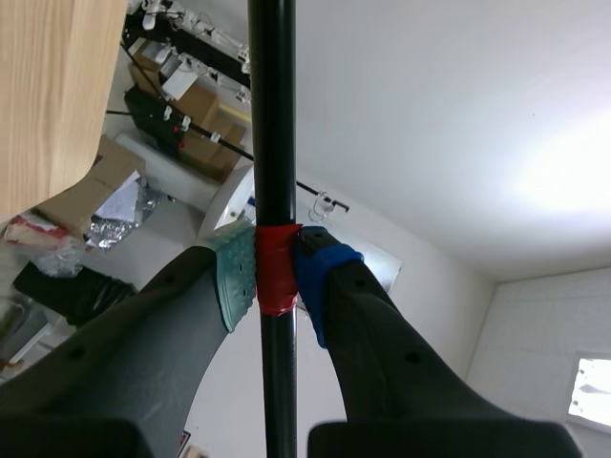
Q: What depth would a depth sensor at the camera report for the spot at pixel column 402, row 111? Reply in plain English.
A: It's 1.58 m away.
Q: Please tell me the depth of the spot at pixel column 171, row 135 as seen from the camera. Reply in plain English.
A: Its depth is about 2.02 m.
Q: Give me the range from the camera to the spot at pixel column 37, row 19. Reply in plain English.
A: The camera is 0.29 m from the spot at pixel column 37, row 19.
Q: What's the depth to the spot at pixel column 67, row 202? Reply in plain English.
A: Maybe 1.63 m.
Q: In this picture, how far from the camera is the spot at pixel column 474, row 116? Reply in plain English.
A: The camera is 1.43 m from the spot at pixel column 474, row 116.
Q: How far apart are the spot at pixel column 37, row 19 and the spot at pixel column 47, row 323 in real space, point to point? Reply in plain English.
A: It's about 2.12 m.
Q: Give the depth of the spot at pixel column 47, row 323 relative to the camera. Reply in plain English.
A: Estimated at 1.93 m.
